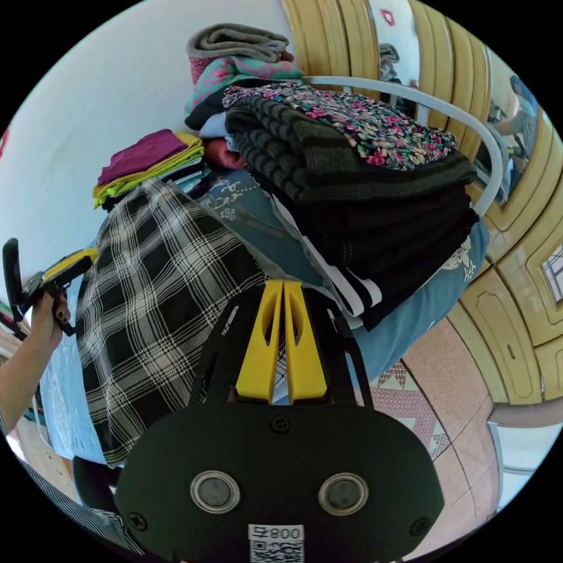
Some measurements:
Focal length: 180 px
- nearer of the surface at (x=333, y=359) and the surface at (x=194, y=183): surface at (x=333, y=359)
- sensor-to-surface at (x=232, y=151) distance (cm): 41.8
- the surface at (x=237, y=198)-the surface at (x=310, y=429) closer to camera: surface at (x=310, y=429)
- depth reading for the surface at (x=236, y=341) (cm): 7.6
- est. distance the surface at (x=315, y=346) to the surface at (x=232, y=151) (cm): 54.8
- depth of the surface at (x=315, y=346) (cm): 7.4
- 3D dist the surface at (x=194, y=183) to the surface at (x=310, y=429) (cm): 56.2
